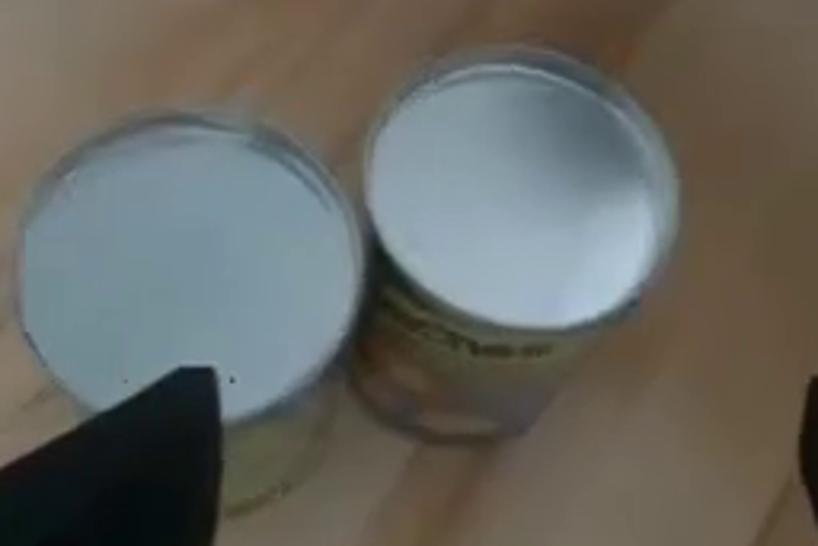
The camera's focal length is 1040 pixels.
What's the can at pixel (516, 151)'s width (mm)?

About 61 millimetres.

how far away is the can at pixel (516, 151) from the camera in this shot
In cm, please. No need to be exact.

About 23 centimetres.

